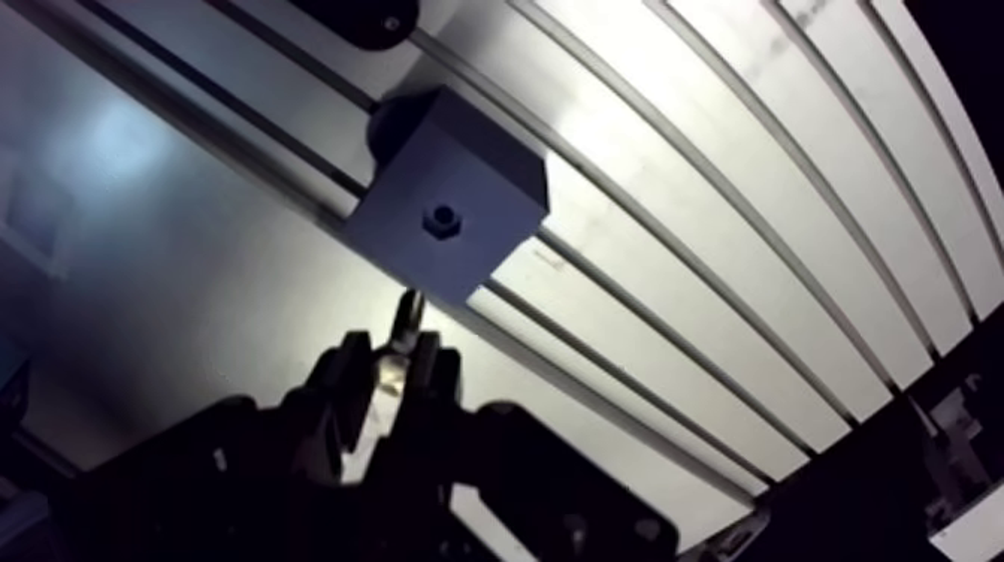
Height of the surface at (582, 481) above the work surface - 24.3 centimeters
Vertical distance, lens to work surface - 31.2 centimeters
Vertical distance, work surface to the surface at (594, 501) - 24.9 centimeters
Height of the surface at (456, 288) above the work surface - 6.5 centimeters
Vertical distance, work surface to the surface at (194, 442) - 23.9 centimeters
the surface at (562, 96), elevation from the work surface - 0.0 centimeters
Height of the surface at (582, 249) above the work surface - 0.0 centimeters
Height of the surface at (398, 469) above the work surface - 24.5 centimeters
